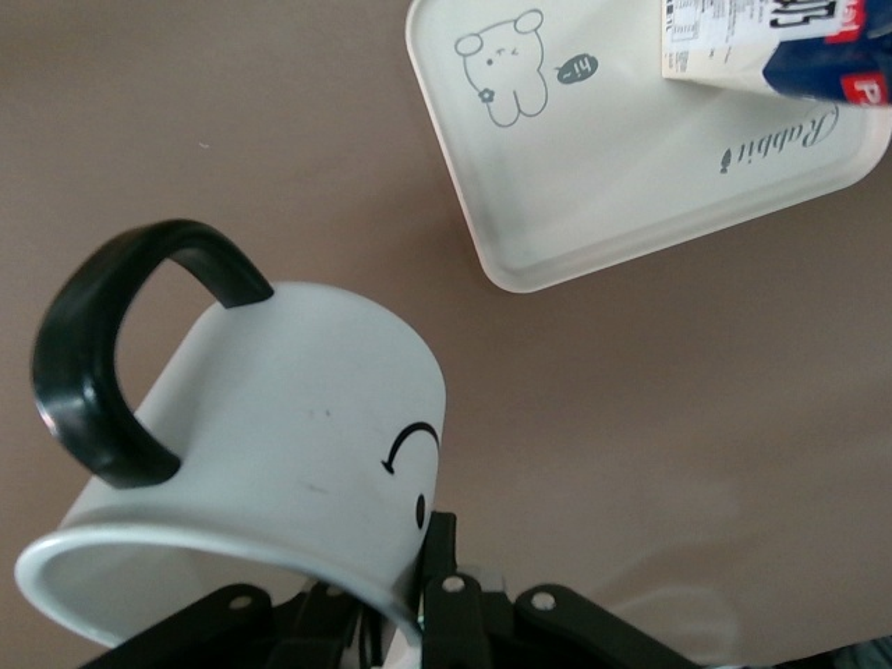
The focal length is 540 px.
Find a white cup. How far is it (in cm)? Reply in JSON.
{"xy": [296, 407], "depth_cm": 12.3}
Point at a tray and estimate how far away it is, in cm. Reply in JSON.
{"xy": [593, 163], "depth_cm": 38.9}
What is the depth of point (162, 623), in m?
0.104
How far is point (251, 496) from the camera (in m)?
0.107
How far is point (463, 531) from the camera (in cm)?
54.7
